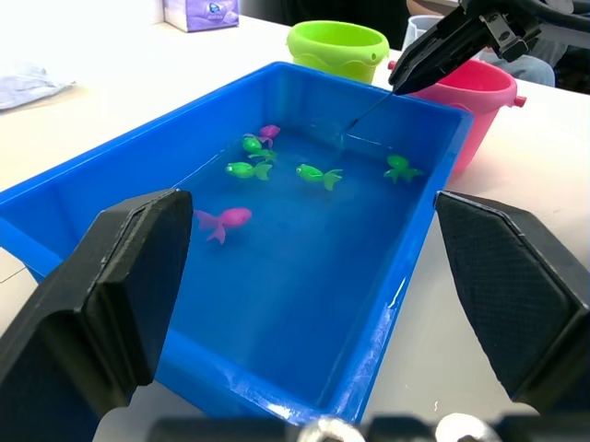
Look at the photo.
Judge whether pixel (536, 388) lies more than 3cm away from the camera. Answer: Yep.
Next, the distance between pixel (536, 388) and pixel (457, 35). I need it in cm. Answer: Best guess: 26.3cm.
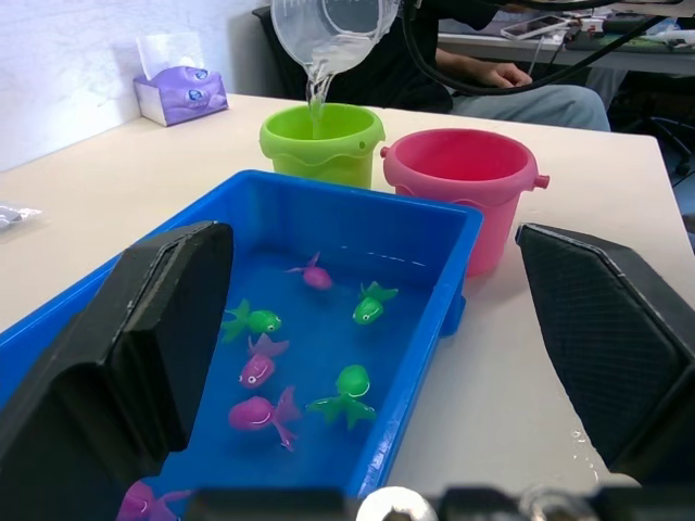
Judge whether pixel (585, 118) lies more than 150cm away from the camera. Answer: Nope.
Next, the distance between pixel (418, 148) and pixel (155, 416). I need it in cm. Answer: Best guess: 32.6cm.
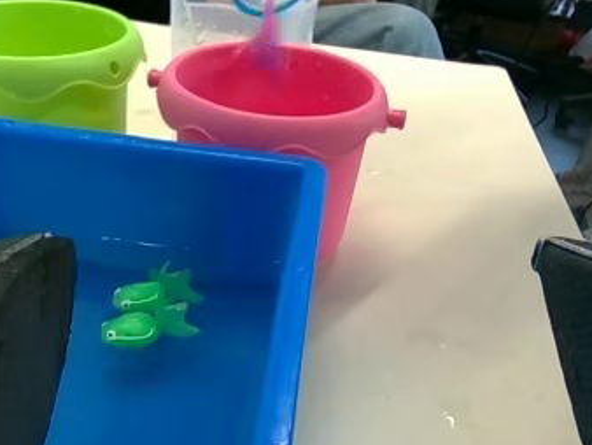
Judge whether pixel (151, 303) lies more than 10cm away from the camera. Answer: Yep.
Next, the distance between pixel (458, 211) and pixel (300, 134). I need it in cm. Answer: Best guess: 16.4cm.
